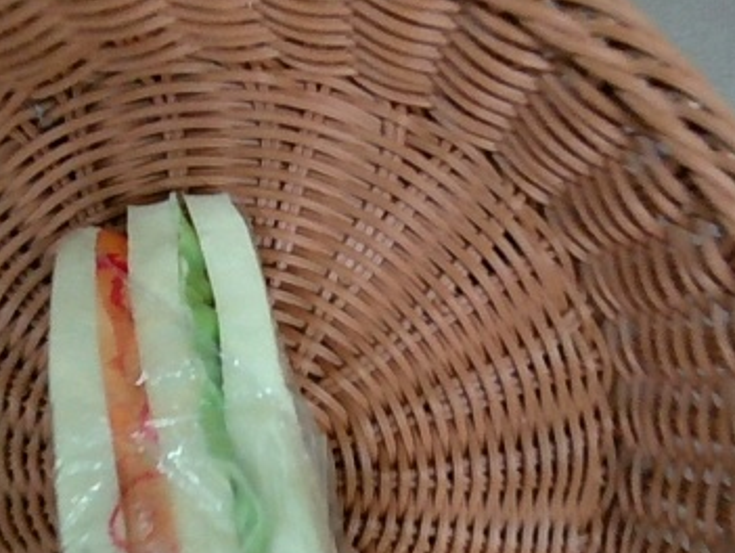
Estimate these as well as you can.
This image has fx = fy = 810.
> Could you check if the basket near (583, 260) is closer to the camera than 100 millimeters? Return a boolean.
False
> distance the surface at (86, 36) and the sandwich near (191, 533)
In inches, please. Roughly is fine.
5 inches.
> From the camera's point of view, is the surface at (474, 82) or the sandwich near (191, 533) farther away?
The surface at (474, 82).
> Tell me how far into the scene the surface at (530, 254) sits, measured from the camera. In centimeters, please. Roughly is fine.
22 centimeters.
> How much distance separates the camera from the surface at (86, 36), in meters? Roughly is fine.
0.20 meters.
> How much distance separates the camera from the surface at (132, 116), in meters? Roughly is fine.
0.21 meters.
